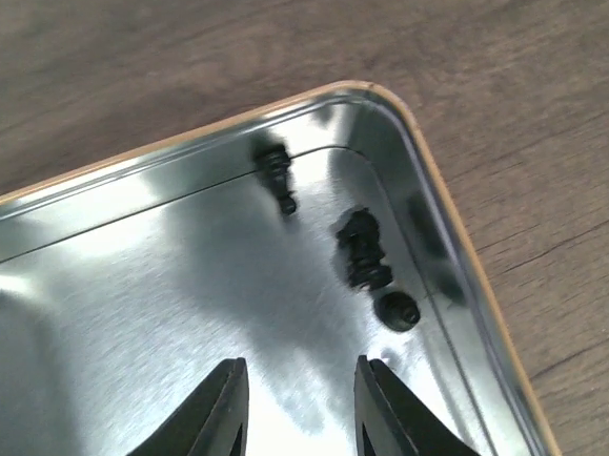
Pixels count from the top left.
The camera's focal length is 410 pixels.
1. Report the depth value at the spot at (333, 35). Roughly is fine.
around 19 cm
2. Tell me the distance from the camera to the spot at (44, 294). Roughly is fine.
around 16 cm
3. For the log: distance between the spot at (278, 418) and the spot at (449, 348)? Roughly is fine.
around 7 cm
4. How far off is the spot at (129, 121) from whoever took this picture? Roughly is fine.
around 18 cm
5. Is the spot at (278, 418) nearer than 40 cm to the camera or not?
yes
6. please estimate depth for the spot at (449, 348)
Roughly is fine.
around 16 cm
7. I'd like the distance from the camera to the spot at (494, 219). Roughly is fine.
around 18 cm
